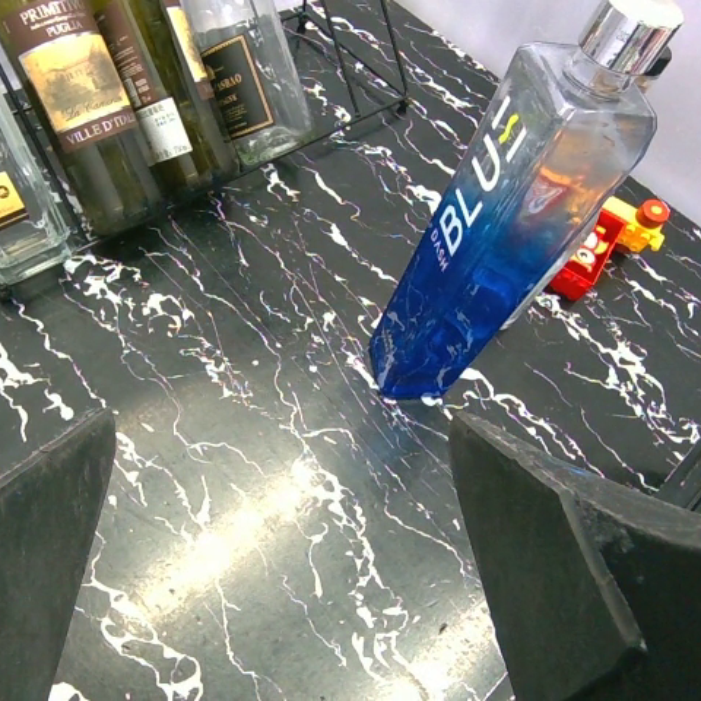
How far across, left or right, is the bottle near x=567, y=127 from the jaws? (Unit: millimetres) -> right 127
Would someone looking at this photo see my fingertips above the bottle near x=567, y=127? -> no
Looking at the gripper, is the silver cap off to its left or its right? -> right
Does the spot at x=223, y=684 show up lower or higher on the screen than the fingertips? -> lower
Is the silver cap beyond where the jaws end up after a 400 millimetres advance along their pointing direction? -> no
